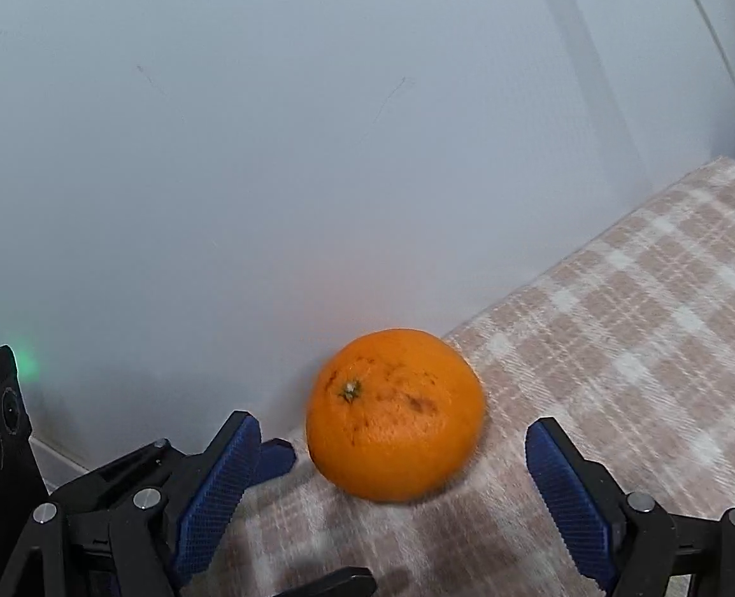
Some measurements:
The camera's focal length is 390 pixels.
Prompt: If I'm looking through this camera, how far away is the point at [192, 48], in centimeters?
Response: 10.4

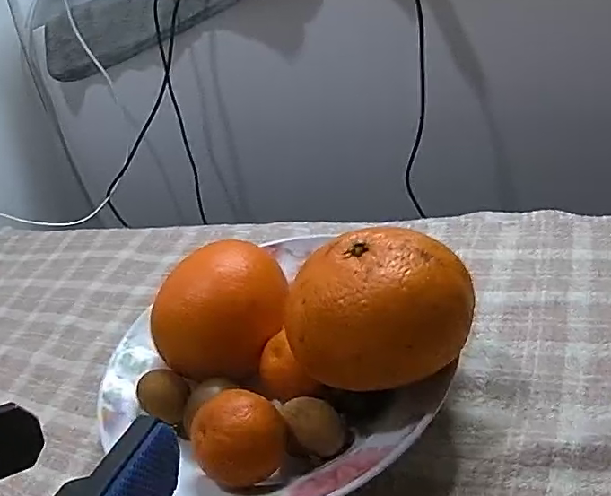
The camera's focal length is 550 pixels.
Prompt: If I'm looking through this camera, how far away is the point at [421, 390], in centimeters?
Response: 21.2

